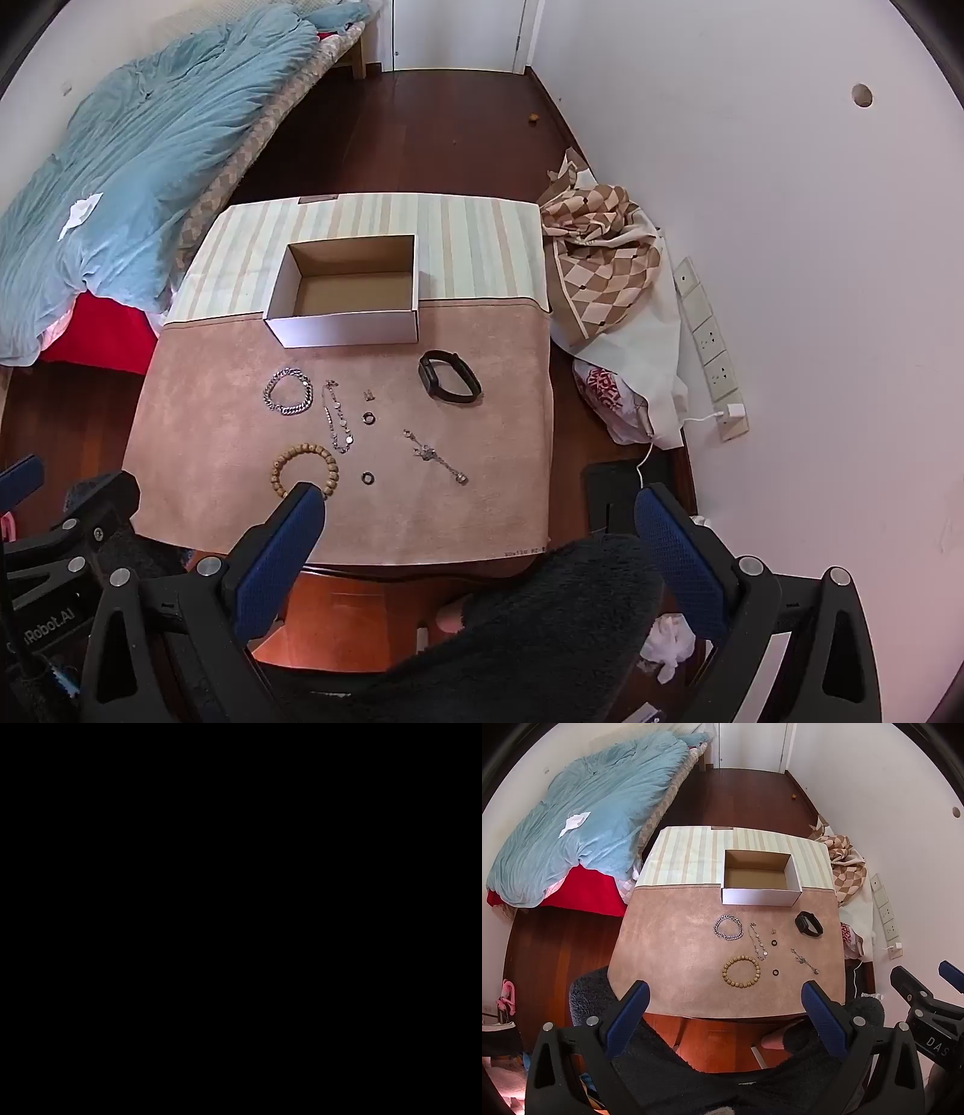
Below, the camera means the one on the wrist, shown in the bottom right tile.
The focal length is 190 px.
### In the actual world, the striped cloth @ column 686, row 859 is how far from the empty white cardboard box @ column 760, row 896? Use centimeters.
25.2

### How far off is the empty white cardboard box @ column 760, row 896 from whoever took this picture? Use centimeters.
40.9

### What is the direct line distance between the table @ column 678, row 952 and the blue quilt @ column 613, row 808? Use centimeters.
49.7

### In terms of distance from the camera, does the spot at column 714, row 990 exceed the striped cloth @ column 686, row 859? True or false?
False

